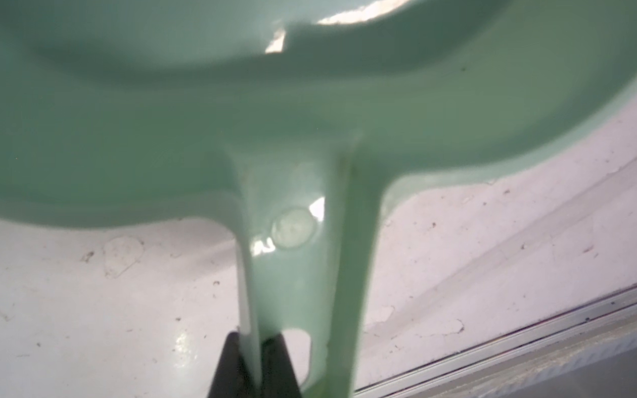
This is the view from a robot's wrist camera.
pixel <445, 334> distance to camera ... 21.8 cm
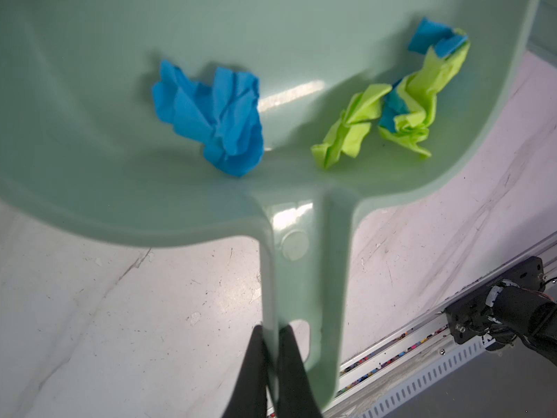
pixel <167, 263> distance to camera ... 28.6 cm
